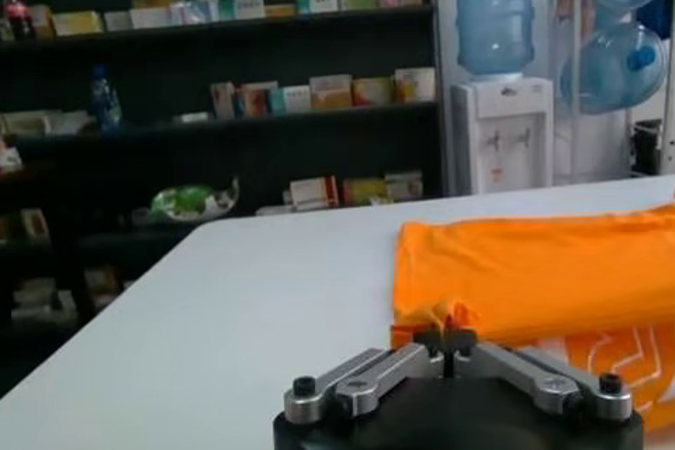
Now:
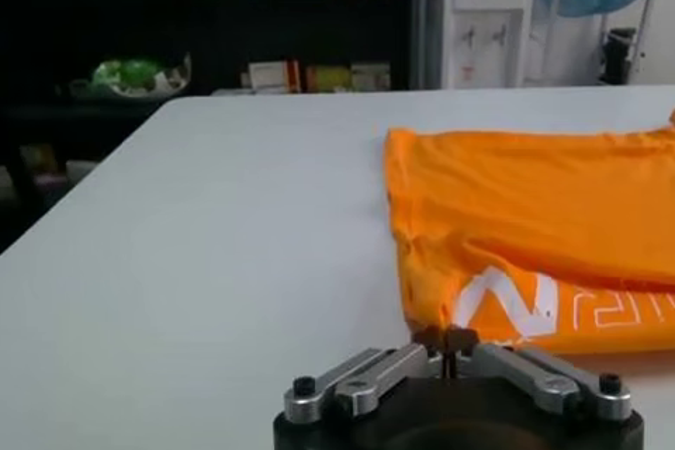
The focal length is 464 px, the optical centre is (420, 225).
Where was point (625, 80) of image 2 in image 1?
[657, 169]
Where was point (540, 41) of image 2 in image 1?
[566, 139]
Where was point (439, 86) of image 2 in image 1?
[470, 189]
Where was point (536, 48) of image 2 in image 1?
[564, 145]
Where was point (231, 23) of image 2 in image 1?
[275, 147]
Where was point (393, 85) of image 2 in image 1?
[425, 191]
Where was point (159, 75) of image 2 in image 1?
[209, 198]
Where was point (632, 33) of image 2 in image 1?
[657, 123]
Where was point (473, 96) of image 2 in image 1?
[490, 200]
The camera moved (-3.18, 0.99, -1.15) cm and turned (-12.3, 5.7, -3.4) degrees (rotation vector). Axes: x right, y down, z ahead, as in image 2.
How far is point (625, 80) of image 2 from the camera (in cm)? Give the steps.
Match in image 1: (657, 169)
Lens distortion: small
With the camera's turn undone = (657, 169) rotated by (12.3, -5.7, 3.4) degrees = (616, 82)
Disparity in x = 616 − 625 = -9 px, too small to triangulate
Estimated depth ≈ 181.3 cm
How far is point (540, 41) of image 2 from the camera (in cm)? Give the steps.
Match in image 1: (566, 139)
Lens distortion: small
With the camera's turn undone = (566, 139) rotated by (12.3, -5.7, 3.4) degrees = (532, 42)
Disparity in x = 532 − 540 = -8 px, too small to triangulate
Estimated depth ≈ 192.4 cm
